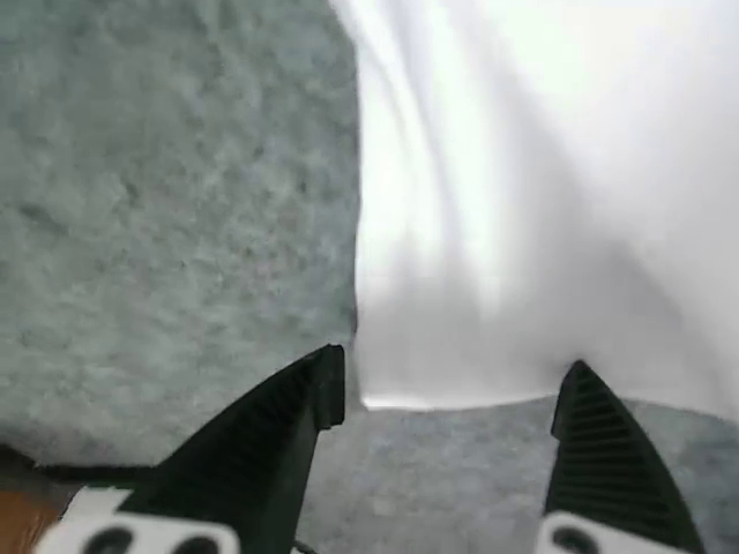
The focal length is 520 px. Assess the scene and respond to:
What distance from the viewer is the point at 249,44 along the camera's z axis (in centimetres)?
9.0

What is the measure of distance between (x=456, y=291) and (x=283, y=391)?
0.044 m

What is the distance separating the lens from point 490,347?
12.9 centimetres

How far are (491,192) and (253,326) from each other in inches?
2.75

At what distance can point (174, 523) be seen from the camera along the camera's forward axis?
74 millimetres

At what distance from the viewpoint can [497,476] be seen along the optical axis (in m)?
0.166

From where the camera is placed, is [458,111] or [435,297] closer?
[458,111]

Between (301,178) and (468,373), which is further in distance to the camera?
(468,373)

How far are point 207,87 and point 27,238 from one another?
0.067 meters

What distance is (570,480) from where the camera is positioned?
0.282 feet

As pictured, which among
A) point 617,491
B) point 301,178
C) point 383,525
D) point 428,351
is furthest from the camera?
point 383,525

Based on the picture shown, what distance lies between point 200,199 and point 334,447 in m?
0.095

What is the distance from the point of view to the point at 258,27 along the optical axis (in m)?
0.088

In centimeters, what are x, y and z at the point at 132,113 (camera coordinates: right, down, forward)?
(-4.5, -3.1, 10.2)

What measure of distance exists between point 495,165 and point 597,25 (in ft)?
0.089

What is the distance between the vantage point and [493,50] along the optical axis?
8.5 cm

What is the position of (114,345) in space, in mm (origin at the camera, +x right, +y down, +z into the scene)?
(-71, 21, 150)

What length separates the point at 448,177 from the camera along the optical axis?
0.331 feet

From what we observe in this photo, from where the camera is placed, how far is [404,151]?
0.098 m

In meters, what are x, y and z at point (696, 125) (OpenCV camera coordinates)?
(0.055, -0.025, 0.087)

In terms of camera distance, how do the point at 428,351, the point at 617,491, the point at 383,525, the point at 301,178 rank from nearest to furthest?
1. the point at 617,491
2. the point at 301,178
3. the point at 428,351
4. the point at 383,525

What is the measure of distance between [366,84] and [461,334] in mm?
64
